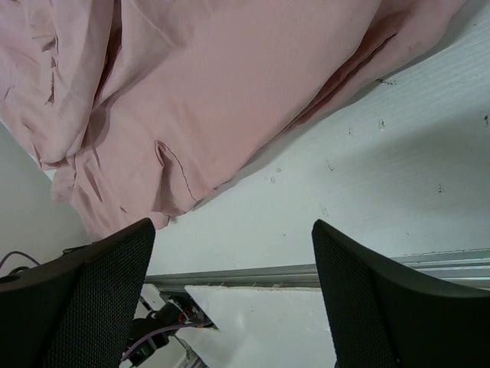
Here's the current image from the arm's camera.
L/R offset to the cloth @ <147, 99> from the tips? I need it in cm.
9.4 to the left

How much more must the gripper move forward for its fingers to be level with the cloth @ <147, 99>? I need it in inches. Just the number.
7.1

